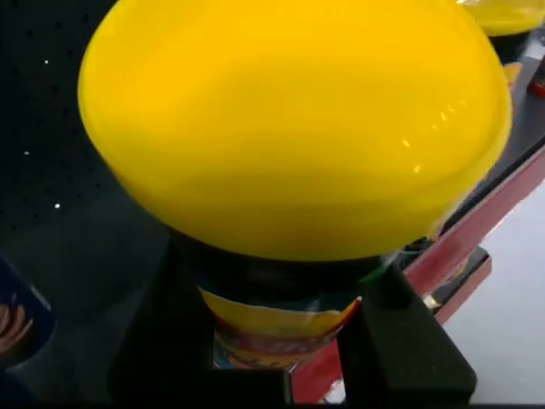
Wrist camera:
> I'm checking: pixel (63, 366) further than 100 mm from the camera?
yes
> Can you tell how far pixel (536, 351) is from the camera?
1195 mm
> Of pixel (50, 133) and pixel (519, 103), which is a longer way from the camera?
pixel (519, 103)
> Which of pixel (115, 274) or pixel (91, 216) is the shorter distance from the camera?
pixel (115, 274)
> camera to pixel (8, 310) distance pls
245 mm
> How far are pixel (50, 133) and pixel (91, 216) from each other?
98 mm
